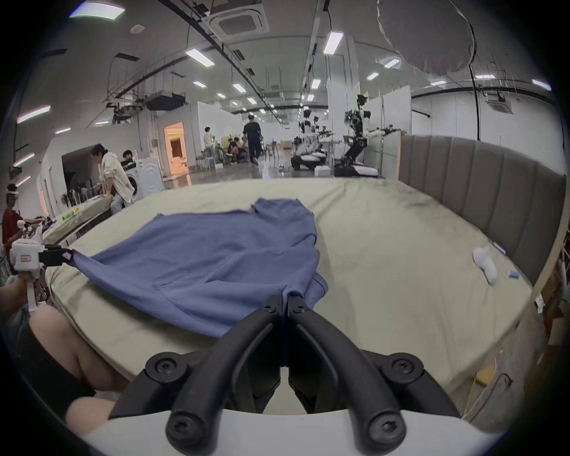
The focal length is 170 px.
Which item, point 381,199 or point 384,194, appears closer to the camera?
point 381,199

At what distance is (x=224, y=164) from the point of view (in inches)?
252.38

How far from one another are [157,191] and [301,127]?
11.212ft

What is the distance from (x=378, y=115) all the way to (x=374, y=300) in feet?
12.746

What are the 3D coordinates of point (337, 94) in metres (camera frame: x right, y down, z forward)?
(1.884, -4.755, 4.588)

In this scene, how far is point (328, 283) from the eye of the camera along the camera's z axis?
0.904 feet

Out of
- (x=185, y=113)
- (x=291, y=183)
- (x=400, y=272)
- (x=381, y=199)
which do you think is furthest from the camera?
(x=185, y=113)

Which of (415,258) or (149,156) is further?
(149,156)

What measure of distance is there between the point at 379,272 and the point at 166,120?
30.141 feet

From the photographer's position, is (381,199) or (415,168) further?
(415,168)

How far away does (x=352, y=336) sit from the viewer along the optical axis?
183mm

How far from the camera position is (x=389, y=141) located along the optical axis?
250.2cm

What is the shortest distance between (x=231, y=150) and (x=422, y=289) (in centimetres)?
738.4

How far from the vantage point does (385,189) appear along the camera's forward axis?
31.96 inches

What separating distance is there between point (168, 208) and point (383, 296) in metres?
0.887

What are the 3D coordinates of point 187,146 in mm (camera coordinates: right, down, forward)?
(-4325, -3647, 6135)

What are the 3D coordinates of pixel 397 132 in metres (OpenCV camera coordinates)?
(1.918, -1.626, 2.159)

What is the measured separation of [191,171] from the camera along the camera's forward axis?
6.270 m

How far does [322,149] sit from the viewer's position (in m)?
4.308

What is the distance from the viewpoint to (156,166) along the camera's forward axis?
2.337 meters

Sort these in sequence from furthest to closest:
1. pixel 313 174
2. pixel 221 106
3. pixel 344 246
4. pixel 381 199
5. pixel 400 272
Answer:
pixel 221 106
pixel 313 174
pixel 381 199
pixel 344 246
pixel 400 272

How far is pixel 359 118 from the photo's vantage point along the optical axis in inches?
79.08

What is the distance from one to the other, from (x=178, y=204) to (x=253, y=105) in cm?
831.7
